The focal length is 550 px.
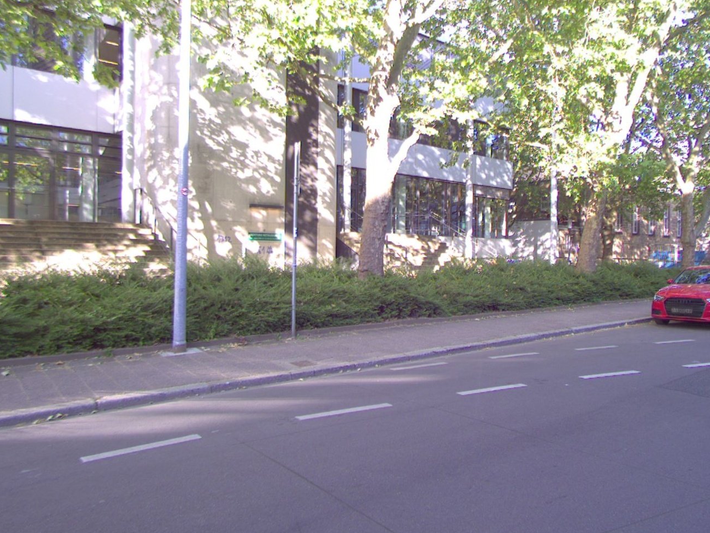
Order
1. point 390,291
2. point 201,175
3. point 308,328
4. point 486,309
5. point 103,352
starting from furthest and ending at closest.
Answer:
point 201,175
point 486,309
point 390,291
point 308,328
point 103,352

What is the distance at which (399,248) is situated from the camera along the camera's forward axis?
21157mm

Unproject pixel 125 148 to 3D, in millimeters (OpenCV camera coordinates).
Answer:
(-6821, -3381, 16306)

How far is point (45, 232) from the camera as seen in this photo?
1435cm

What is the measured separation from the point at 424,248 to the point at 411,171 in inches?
314

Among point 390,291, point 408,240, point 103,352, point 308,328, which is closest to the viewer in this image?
point 103,352

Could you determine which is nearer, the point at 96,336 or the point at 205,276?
the point at 96,336

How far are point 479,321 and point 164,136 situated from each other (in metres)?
10.9

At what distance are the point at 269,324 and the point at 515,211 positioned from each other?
37.7m

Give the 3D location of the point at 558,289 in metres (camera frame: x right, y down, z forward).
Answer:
(5.62, 0.62, 14.97)

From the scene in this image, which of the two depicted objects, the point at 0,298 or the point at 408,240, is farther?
the point at 408,240

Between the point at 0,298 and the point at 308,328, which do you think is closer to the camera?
the point at 0,298

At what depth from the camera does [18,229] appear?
45.8 ft

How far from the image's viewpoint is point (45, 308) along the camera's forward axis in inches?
308

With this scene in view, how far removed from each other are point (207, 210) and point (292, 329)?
341 inches

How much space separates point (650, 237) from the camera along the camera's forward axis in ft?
173

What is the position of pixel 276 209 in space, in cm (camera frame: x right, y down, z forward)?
(-263, -185, 1840)

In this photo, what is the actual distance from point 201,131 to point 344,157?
20.8ft

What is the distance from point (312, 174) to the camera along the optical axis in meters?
19.2

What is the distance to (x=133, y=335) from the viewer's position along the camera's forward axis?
26.2 ft

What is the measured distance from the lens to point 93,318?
7.66 meters

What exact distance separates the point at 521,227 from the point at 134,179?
33.8 meters

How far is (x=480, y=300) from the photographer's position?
12.8 m
